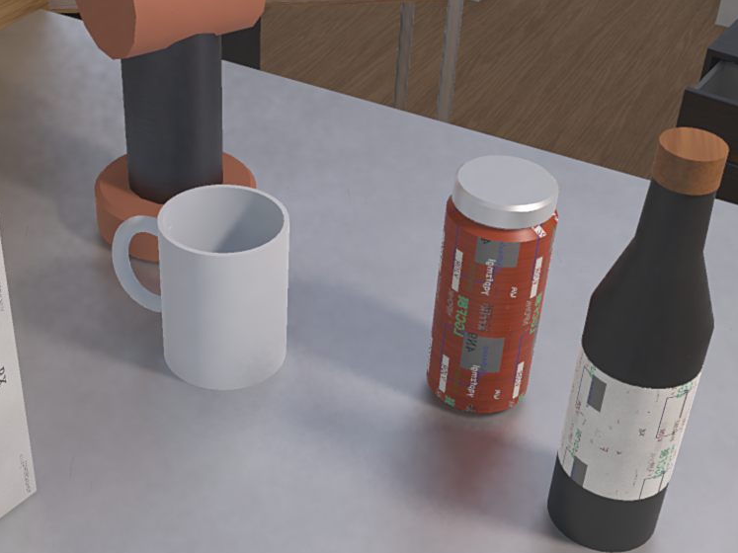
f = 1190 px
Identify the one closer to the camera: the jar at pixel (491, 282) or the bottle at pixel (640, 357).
bottle

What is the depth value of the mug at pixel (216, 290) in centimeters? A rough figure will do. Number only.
68

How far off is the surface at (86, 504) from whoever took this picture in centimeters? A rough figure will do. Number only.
64

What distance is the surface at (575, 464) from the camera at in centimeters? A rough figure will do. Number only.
61

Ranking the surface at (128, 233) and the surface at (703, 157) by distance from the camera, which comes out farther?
surface at (128, 233)

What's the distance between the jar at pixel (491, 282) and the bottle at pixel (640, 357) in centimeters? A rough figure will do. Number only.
12

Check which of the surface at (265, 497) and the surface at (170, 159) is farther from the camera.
surface at (170, 159)

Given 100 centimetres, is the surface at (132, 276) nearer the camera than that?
Yep

